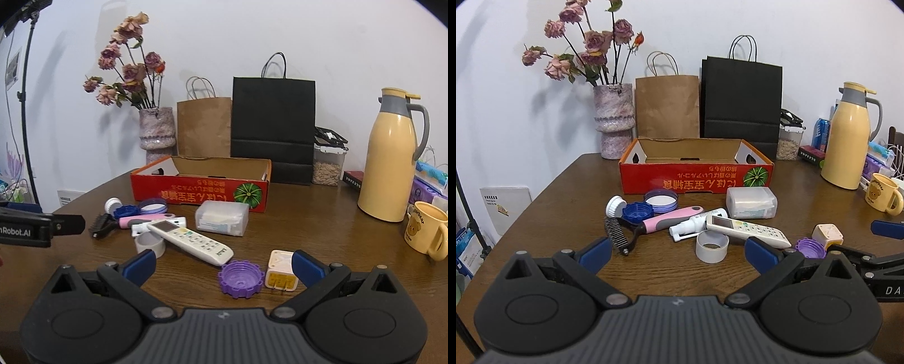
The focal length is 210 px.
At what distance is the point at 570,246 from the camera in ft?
0.963

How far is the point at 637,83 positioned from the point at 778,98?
18.62 inches

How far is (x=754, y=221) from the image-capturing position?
358mm

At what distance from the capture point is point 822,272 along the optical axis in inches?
2.65

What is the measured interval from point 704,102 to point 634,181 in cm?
34.5

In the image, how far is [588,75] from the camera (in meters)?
0.528

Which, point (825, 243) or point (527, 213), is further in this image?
point (527, 213)

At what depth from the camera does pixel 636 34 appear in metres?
0.576

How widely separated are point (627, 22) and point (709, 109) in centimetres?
35.4

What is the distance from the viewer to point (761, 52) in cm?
61.1

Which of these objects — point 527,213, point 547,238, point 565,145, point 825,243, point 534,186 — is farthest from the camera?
point 534,186

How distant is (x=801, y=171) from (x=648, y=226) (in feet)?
1.763

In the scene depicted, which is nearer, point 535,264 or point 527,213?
point 535,264

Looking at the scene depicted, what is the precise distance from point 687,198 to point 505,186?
0.986 metres

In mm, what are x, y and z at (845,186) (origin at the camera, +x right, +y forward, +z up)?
(496, 480, 4)

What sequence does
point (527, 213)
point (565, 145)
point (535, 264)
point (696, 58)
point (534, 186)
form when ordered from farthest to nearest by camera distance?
point (534, 186) → point (565, 145) → point (696, 58) → point (527, 213) → point (535, 264)

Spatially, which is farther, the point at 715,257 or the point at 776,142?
the point at 776,142

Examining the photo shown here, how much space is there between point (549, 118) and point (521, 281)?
0.840 m

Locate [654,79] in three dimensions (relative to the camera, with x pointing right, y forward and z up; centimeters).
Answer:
(-7.8, 61.4, 35.0)

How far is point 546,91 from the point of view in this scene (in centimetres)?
63.8

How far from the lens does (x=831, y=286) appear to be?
5.5 centimetres

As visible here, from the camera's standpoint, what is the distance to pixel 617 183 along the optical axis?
501mm

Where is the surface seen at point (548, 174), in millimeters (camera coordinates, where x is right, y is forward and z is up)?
(-577, 794, 52)
